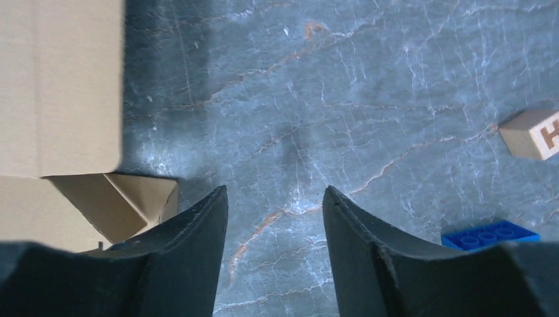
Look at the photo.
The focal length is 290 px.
Operator: After the wrist spins the camera 360 degrees about its viewing axis, where does the cardboard at x=113, y=204 appear, left or right?
Options: left | right
Robot: left
Operator: Taking max over x of the image's centre point and the box at x=58, y=77, which would be picked, the centre or the object?
Options: the centre | the object
Robot: the centre
Operator: Right or left: which direction should I push the box at x=58, y=77 to close its gap with the photo's centre line?
Options: right | left
Robot: right
